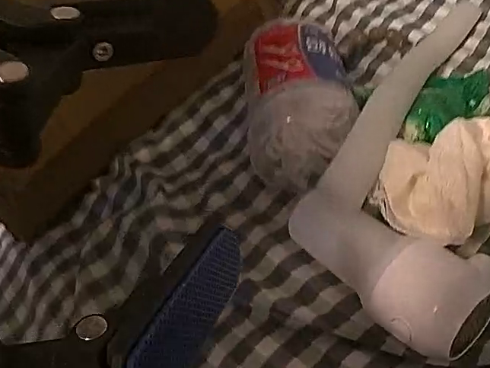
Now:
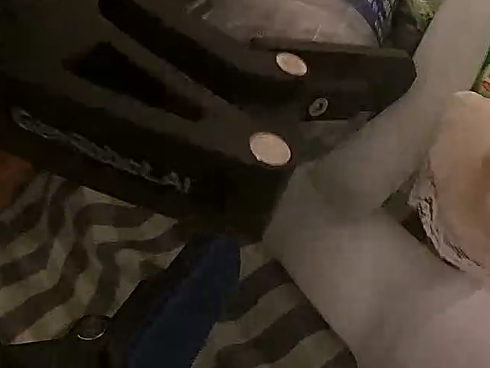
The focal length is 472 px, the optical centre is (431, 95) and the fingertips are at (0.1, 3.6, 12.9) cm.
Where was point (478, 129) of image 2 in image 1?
[405, 160]
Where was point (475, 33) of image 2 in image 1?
[405, 105]
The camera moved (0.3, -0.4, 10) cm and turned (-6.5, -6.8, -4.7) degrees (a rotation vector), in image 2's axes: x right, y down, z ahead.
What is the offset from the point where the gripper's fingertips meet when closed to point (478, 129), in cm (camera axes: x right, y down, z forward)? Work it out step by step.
Match in image 1: (405, 160)
Lens distortion: too large to triangulate
Depth by eye ≈ 11.3 cm
Right of the camera = (x - centre x) · depth / focal length = (478 - 431) · 11.3 / 472 = 1.1 cm
Down from the camera = (y - centre y) · depth / focal length = (129 - 95) · 11.3 / 472 = 0.8 cm
Offset = (right, down, depth) - fingertips = (1.1, 0.8, 11.3) - (0.1, 3.6, 12.9) = (1.0, -2.8, -1.6) cm
Would the fingertips close on that exact spot? no
